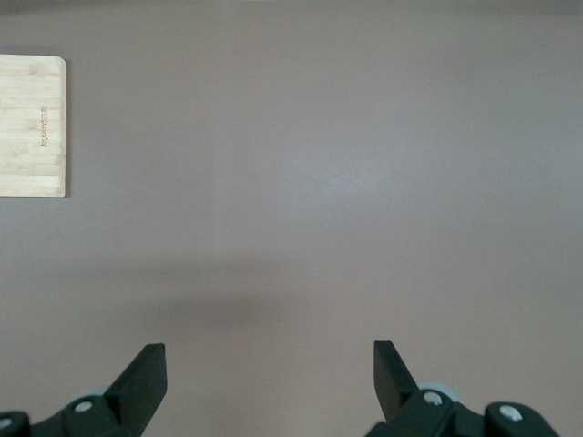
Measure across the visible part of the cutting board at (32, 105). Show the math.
True size ≈ 23.7 cm
Edges: (32, 55), (32, 196)
Apparent size = 196 - 55 = 141 px
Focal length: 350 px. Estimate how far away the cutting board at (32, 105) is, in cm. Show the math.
Depth = focal length × true size / apparent size = 350 × 23.7 / 141 = 58.8 cm
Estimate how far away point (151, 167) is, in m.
0.616
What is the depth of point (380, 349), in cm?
17.2
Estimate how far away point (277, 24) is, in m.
0.613
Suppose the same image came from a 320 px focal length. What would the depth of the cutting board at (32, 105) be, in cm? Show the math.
Depth = focal length × true size / apparent size = 320 × 23.7 / 141 = 53.8 cm
